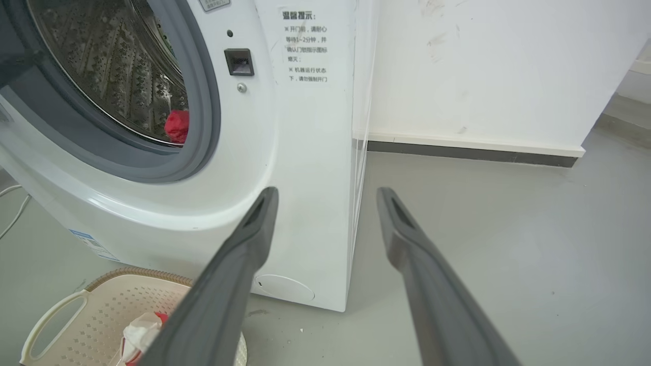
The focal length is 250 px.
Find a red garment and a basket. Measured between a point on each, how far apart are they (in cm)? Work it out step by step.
Red garment: pixel (177, 123), depth ≈ 38.7 cm
Basket: pixel (132, 291), depth ≈ 45.7 cm
Difference across the image ≈ 32.7 cm
Depth difference = 45.7 − 38.7 = 7.0 cm
Straight-line distance = √(difference across the image² + depth difference²) = √(32.7² + 7.0²) = 33.4 cm
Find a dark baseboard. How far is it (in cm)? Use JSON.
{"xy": [525, 158], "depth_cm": 79.9}
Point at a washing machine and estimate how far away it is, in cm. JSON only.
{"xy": [118, 65], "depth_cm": 50.8}
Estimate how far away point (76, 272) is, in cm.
59.4
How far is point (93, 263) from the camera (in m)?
0.610
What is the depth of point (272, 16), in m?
0.166
